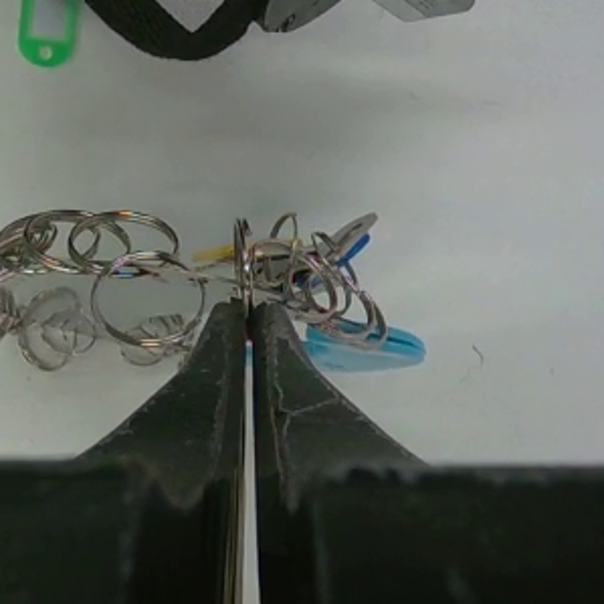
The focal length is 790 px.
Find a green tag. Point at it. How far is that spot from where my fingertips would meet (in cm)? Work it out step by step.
Where the fingertips would meet: at (252, 318), depth ≈ 14.9 cm
Green tag: at (49, 19), depth ≈ 32.3 cm
Forward = object depth − fingertip depth = 32.3 − 14.9 = 17.4 cm
Right of the fingertips ≈ -8.5 cm
Down from the fingertips ≈ -10.3 cm
Distance = √(forward² + right² + down²) = √(17.4² + (-8.5)² + (-10.3)²) = 21.9 cm
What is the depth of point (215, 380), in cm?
10.3
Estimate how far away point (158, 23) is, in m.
0.14
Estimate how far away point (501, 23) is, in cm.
39.7
